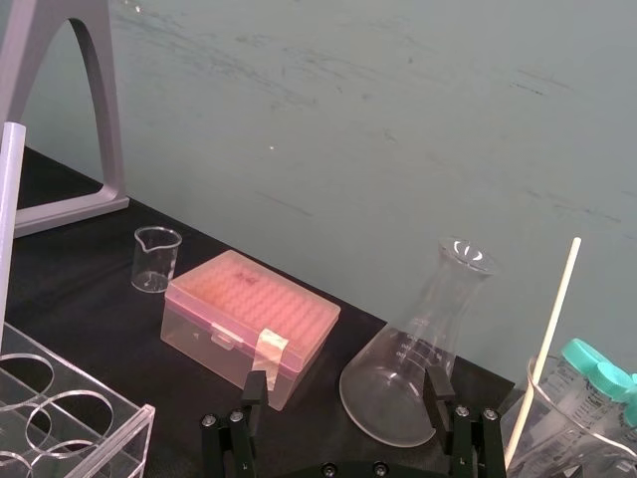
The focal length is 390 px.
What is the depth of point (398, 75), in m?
0.588
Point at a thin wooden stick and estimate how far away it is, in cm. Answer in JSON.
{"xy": [571, 259], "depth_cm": 28.2}
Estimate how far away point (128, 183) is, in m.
0.821
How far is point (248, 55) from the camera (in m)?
0.651
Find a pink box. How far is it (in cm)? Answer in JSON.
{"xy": [237, 318], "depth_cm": 27.8}
